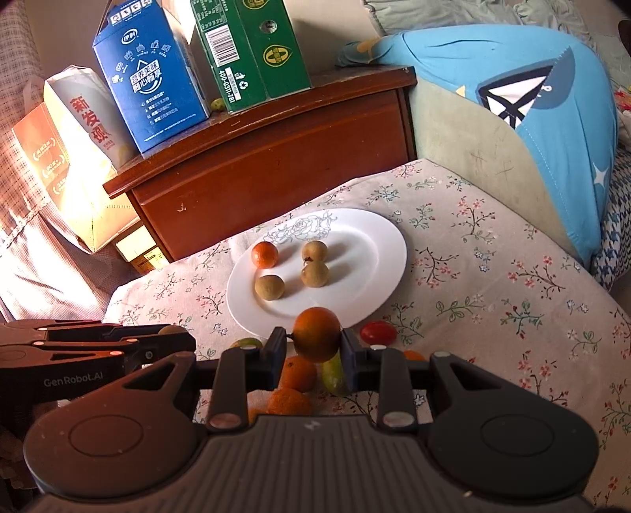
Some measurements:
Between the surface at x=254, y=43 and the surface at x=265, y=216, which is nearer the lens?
the surface at x=254, y=43
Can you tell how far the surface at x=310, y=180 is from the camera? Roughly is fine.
439 millimeters
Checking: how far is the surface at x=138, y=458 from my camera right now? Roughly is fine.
39 millimeters
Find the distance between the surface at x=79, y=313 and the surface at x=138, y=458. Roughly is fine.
655 millimeters
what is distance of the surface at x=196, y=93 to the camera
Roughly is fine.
394 millimeters
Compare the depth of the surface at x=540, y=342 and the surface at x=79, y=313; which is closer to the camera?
the surface at x=540, y=342
